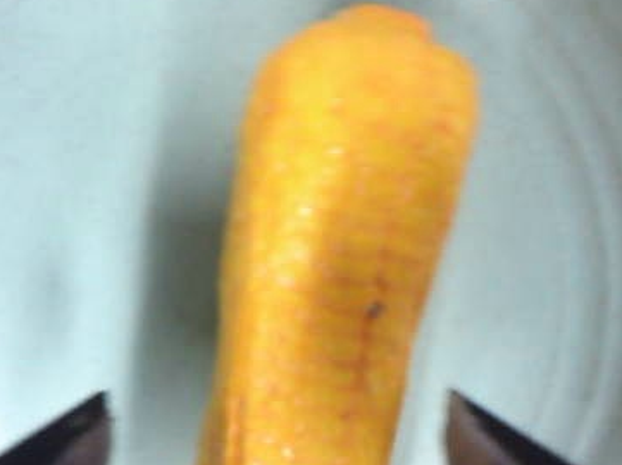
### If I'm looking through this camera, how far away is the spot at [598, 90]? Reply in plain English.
In camera coordinates, the spot at [598, 90] has a depth of 15.4 centimeters.

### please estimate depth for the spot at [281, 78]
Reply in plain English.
The spot at [281, 78] appears at a camera distance of 12.6 centimeters.

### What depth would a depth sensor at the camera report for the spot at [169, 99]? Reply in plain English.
From the lens, the spot at [169, 99] is about 15.3 centimeters away.

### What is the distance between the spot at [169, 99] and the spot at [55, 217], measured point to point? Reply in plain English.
The estimated distance from the spot at [55, 217] to the spot at [169, 99] is 3.3 centimeters.

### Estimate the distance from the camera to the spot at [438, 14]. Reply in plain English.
By my estimate, the spot at [438, 14] is 15.5 centimeters from the camera.

